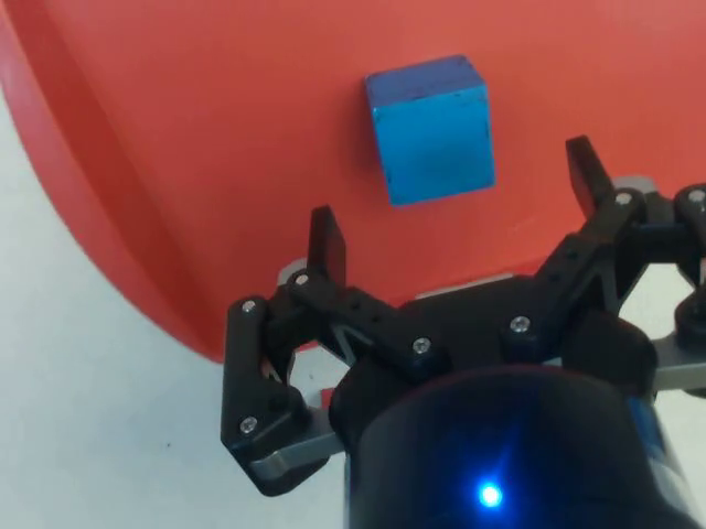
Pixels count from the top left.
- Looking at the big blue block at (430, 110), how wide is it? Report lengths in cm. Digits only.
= 4.9
